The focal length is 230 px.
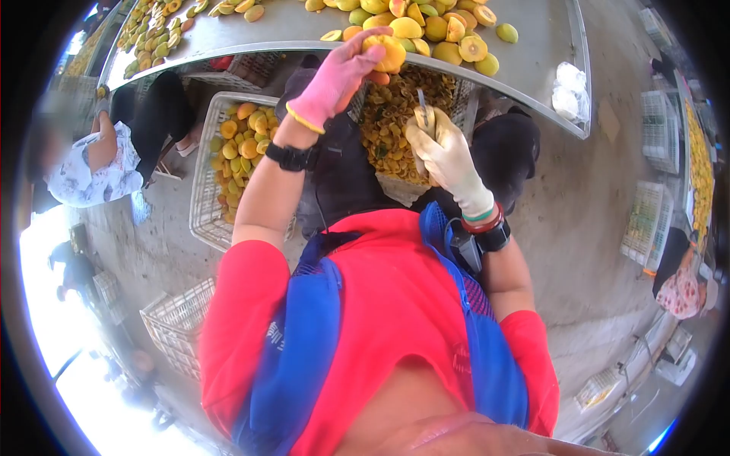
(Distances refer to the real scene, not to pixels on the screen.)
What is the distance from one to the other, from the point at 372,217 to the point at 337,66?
0.904ft

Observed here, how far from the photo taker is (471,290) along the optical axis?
11.03 inches

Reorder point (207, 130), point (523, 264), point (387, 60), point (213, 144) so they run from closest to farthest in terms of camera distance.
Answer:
point (387, 60) < point (523, 264) < point (207, 130) < point (213, 144)

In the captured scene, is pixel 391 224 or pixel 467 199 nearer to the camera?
pixel 467 199

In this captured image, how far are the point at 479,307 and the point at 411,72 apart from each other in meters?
0.831

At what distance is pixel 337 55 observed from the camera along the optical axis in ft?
0.762

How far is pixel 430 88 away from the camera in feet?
2.438

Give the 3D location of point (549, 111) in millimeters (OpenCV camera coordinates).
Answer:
(392, -257, 367)

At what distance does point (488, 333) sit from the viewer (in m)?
0.218

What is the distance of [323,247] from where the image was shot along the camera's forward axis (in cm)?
37.4

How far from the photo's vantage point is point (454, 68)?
0.366m

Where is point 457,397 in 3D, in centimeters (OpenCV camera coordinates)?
(7.0, 14.6, 14.9)

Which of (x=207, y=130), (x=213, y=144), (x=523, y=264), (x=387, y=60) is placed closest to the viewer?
(x=387, y=60)

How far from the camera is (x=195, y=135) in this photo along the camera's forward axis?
785mm

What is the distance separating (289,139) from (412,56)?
0.299 metres

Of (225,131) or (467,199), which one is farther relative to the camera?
(225,131)

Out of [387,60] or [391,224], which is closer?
[387,60]

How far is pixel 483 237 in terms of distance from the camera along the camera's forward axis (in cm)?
30.9

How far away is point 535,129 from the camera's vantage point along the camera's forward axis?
350mm

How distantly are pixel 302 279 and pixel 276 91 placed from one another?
907 millimetres

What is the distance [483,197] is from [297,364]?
0.915ft

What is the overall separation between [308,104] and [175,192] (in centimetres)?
125.5

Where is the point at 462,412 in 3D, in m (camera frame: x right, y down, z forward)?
(0.074, 0.158, 0.140)
